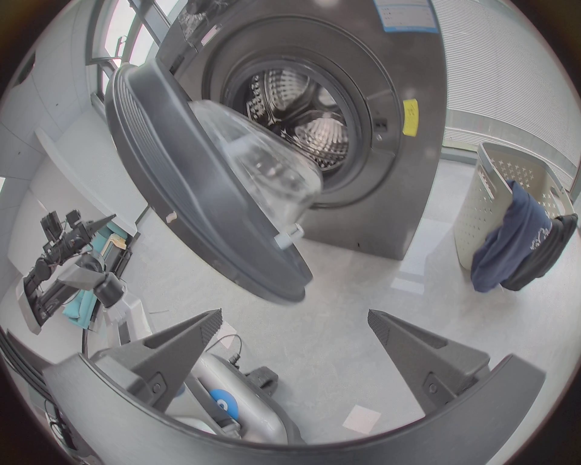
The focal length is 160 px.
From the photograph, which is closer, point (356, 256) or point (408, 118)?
point (408, 118)

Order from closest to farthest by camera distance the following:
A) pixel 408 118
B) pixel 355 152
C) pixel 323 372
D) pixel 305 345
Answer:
pixel 408 118
pixel 355 152
pixel 323 372
pixel 305 345

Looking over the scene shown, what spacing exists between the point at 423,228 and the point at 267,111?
0.79 m

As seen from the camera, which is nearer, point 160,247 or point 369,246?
point 369,246

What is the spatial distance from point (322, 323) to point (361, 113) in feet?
1.87

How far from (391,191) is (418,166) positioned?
79 millimetres

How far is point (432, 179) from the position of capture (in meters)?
0.21

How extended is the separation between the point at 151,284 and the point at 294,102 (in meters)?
1.62

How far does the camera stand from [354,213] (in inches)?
15.62

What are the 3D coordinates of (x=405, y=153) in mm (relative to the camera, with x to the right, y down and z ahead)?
(187, -128, 205)

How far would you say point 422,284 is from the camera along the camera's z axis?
414mm

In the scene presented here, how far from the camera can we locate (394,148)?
0.695ft

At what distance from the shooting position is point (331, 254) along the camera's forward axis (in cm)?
62.2

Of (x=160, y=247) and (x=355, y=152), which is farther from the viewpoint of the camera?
(x=160, y=247)

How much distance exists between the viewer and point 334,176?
0.34 m

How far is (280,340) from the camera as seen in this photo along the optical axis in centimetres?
49.8

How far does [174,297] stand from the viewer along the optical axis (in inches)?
33.02

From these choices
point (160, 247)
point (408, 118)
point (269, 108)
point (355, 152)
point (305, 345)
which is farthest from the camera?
point (160, 247)

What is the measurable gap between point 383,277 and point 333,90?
21.42 inches

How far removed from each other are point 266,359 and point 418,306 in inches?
21.59

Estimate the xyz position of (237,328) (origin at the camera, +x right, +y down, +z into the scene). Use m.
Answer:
(-0.223, 0.403, 0.583)

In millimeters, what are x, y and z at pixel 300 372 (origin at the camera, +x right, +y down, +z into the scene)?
(33, 459, 408)

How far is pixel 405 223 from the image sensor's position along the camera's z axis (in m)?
0.33
